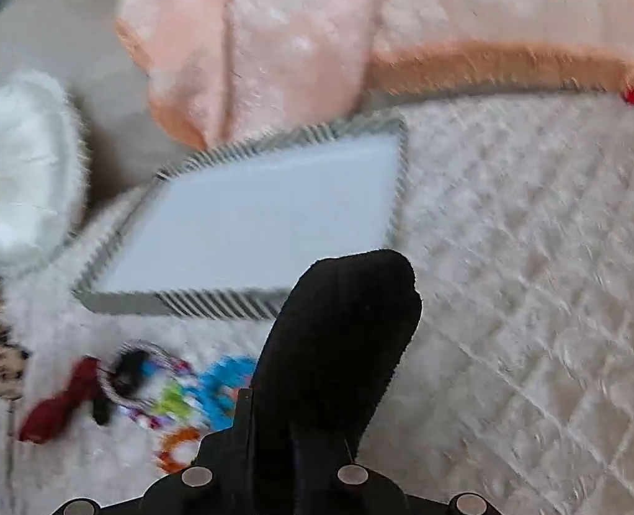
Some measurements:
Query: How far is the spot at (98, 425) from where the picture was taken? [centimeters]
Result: 24.9
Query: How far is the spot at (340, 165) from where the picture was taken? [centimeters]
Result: 39.1
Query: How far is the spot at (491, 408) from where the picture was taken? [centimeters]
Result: 17.7
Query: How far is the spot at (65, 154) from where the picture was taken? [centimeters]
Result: 49.6
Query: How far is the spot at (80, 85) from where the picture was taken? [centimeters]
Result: 52.6
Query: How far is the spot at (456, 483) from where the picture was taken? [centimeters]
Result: 15.4
